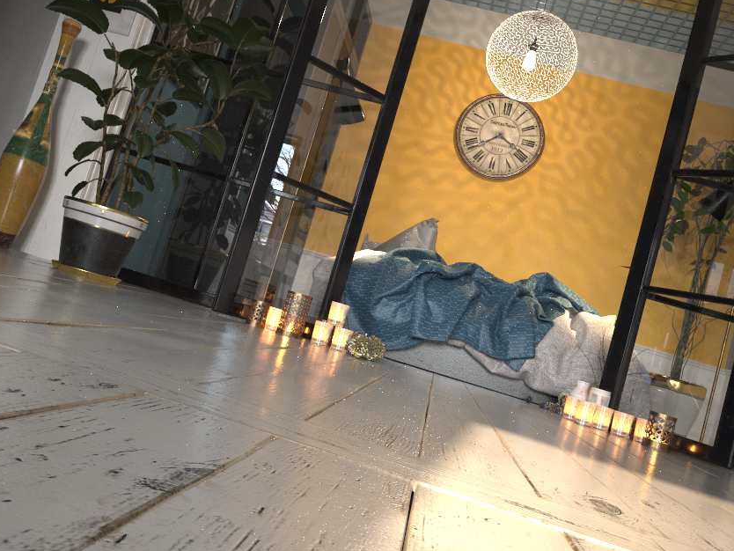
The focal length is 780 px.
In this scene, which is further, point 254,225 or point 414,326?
point 414,326

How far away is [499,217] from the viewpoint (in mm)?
6365

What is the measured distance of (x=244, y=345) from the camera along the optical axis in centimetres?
205

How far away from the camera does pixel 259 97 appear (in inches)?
145

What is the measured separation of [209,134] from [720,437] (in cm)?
244

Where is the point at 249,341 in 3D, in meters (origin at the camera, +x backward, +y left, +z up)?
(-2.25, 0.34, -0.19)

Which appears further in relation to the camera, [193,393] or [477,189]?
[477,189]

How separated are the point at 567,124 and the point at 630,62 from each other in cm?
73

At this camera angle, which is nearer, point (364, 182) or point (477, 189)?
point (364, 182)

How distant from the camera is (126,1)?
3.21 metres

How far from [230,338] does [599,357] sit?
2.31 metres

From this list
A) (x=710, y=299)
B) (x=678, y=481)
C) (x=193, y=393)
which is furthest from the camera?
(x=710, y=299)

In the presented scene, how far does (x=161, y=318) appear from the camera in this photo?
212 centimetres

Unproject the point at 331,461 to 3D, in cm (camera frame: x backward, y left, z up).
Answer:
(-82, 4, -19)

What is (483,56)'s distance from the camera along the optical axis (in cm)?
649

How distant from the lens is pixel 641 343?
11.6 ft

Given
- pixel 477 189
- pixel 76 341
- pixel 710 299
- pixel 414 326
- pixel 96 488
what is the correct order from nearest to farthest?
pixel 96 488, pixel 76 341, pixel 710 299, pixel 414 326, pixel 477 189

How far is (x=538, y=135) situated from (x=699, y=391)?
11.4 ft

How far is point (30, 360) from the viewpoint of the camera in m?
0.85

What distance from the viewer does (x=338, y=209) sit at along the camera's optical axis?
12.0 feet

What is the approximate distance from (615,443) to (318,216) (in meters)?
1.62

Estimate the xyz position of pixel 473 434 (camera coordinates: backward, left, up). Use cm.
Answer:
(-156, -21, -31)

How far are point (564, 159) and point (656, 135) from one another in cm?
75
